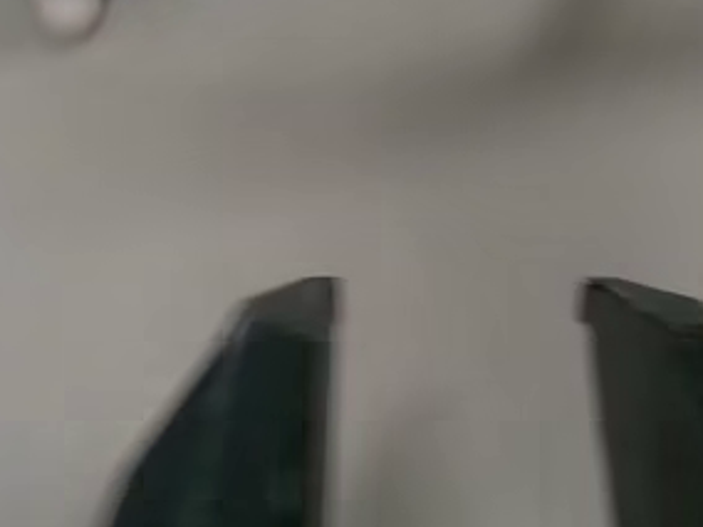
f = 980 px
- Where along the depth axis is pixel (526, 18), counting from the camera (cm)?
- 16.7 centimeters
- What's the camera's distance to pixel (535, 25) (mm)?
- 166 millimeters
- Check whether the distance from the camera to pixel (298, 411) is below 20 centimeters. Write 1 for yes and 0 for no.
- 1
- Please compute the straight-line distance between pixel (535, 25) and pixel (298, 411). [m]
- 0.113 meters
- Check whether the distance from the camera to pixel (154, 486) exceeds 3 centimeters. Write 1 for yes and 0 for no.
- 1
